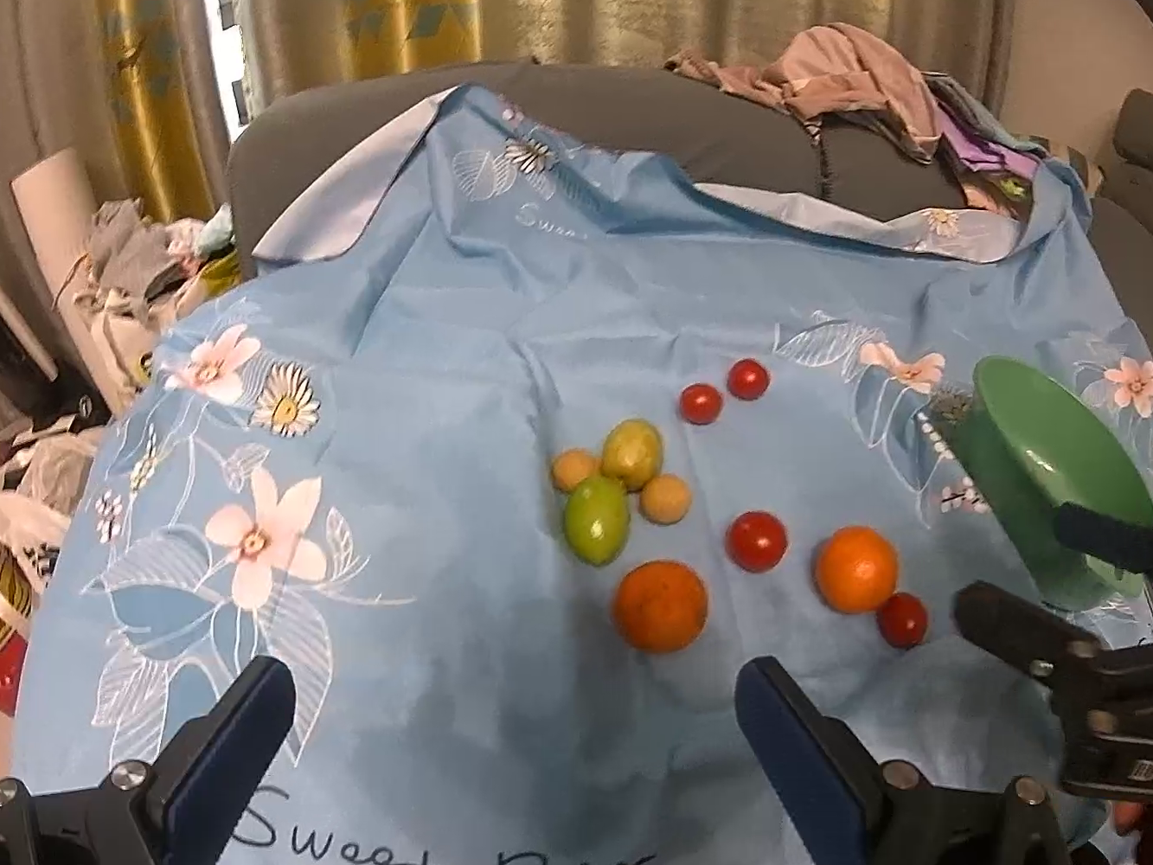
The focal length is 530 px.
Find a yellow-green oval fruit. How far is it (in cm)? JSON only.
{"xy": [598, 513], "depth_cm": 25.3}
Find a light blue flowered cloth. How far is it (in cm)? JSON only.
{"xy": [512, 841], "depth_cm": 17.6}
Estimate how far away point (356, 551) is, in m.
0.268
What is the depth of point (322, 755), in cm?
19.7
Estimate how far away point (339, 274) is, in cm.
44.7
